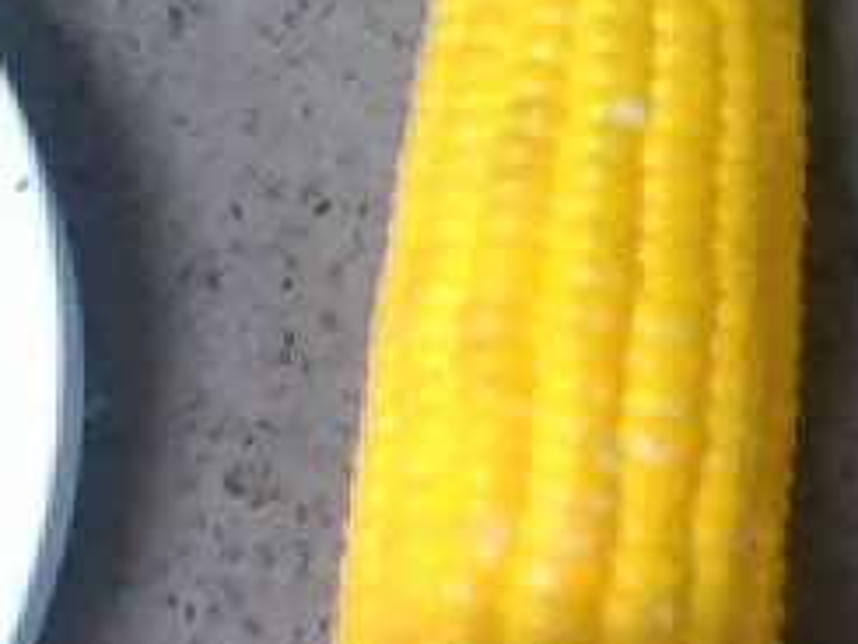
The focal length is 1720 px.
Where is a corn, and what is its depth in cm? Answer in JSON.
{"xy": [562, 593], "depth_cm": 17.1}
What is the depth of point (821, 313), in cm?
22.1
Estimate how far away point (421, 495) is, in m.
0.177
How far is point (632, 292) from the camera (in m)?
0.178
